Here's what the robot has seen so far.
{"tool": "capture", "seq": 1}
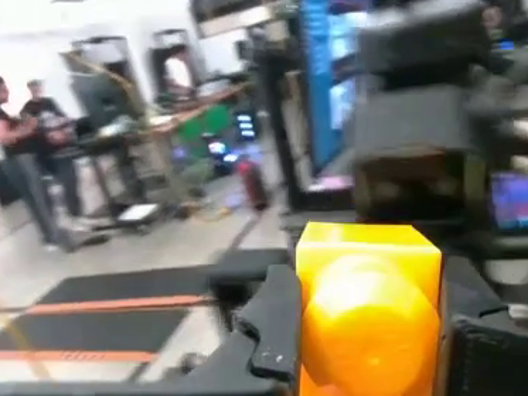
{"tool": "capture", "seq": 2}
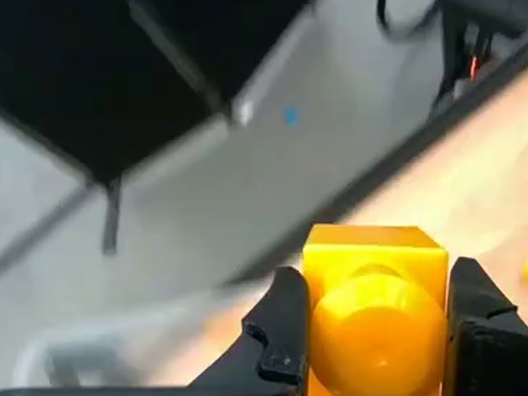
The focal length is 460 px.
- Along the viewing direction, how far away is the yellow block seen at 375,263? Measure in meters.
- Looking through the camera, the yellow block seen at 375,263 is about 0.100 m away.
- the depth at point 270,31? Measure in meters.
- In this image, the depth of point 270,31 is roughly 1.637 m.
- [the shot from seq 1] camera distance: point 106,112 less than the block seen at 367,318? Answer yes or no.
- no
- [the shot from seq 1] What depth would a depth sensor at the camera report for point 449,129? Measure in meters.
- The z-distance from the camera to point 449,129 is 0.178 m.
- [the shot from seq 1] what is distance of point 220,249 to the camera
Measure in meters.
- Point 220,249 appears at a camera distance of 3.432 m.
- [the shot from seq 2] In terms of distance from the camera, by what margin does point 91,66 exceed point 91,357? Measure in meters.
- The depth gap between point 91,357 and the farther point 91,66 is 0.951 m.
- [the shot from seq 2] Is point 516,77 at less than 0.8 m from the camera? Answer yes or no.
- yes
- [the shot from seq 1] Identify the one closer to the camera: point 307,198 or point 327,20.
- The nearer to the camera, of point 307,198 and point 327,20, is point 327,20.
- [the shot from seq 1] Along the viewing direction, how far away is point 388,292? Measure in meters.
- The depth of point 388,292 is 0.092 m.
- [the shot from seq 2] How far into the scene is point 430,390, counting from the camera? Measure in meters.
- Seen from the camera, point 430,390 lies at a depth of 0.087 m.
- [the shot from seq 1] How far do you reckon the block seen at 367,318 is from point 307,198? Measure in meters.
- The straight-line distance between the block seen at 367,318 and point 307,198 is 1.076 m.
